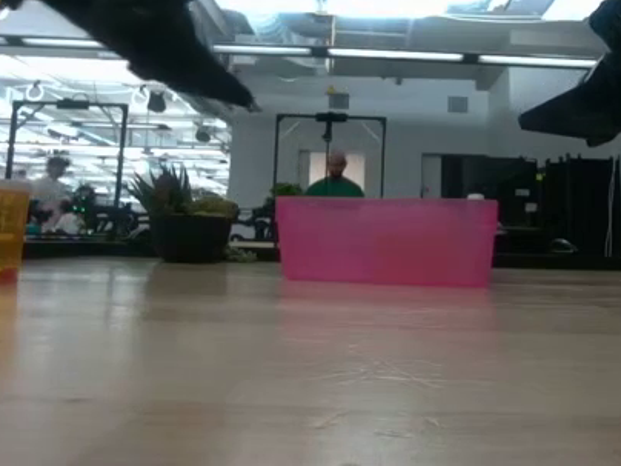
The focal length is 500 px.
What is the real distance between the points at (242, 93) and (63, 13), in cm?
15.1
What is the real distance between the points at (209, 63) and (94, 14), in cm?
9.4
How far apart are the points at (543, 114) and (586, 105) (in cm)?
3.3
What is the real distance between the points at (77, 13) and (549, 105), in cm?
37.5
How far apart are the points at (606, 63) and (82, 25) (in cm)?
36.5
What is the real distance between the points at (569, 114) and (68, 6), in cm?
39.9
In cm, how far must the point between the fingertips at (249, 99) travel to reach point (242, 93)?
1.1
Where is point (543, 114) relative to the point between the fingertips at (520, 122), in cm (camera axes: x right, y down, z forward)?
1.5, -0.5, -1.2
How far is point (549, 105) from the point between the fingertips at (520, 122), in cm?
2.6
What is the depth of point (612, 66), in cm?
37.1
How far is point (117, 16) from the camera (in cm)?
32.2
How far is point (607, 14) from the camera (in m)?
0.404
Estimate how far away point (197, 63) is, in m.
0.401
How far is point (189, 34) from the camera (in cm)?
39.2
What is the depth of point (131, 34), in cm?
36.4
